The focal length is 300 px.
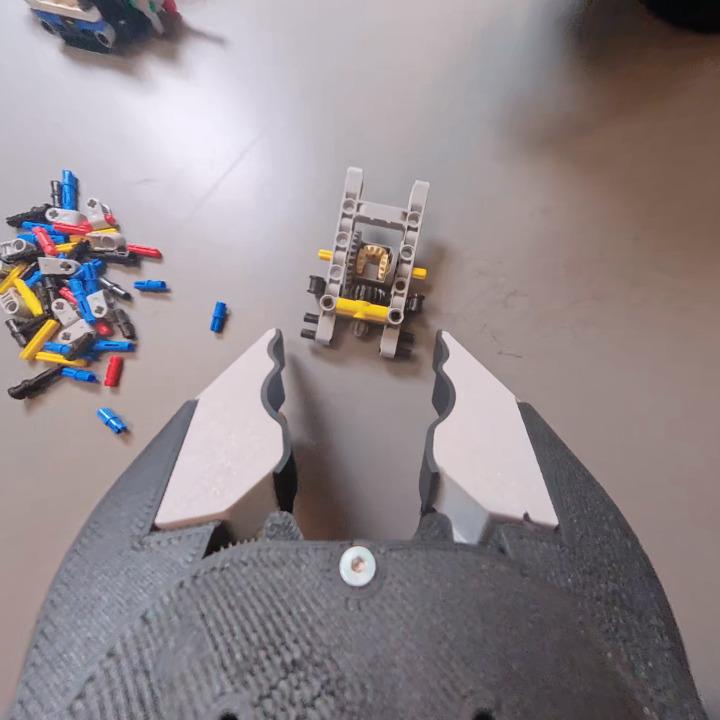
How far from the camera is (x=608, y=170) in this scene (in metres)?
0.17

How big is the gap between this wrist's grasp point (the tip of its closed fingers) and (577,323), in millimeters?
119

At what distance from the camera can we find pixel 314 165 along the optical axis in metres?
0.17

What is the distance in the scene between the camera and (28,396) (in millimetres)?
154

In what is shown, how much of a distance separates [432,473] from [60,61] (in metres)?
0.30

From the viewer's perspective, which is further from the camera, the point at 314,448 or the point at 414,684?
the point at 314,448

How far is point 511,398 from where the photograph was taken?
9.3cm

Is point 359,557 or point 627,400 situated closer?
point 359,557

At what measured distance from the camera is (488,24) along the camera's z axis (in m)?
0.19

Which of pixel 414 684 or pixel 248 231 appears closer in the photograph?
pixel 414 684

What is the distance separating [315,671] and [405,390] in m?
0.12

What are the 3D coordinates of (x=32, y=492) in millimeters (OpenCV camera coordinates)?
(-161, 65, 149)

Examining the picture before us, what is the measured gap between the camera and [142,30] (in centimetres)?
18.0

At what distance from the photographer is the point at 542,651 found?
0.04 metres

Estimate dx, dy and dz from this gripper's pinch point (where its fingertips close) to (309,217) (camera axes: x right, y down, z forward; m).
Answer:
(-0.028, -0.065, 0.016)

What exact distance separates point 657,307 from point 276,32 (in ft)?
0.89

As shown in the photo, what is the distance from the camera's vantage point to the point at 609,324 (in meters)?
0.16

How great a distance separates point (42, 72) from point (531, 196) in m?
0.29

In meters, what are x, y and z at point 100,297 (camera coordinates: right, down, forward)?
(-0.132, -0.032, 0.153)

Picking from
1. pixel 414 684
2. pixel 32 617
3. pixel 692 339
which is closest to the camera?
pixel 414 684

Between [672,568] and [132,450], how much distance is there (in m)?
0.28

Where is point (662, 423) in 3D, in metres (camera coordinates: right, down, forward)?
(0.158, 0.033, 0.158)

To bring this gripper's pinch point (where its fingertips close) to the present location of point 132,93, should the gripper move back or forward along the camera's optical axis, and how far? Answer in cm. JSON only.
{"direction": "forward", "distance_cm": 2.3}

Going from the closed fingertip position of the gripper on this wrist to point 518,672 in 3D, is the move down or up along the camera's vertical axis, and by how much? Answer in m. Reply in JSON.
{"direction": "down", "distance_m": 0.056}

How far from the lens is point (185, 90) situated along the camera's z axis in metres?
0.18

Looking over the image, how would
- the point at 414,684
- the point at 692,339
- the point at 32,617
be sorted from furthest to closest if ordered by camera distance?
the point at 692,339, the point at 32,617, the point at 414,684

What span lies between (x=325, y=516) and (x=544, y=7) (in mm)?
327
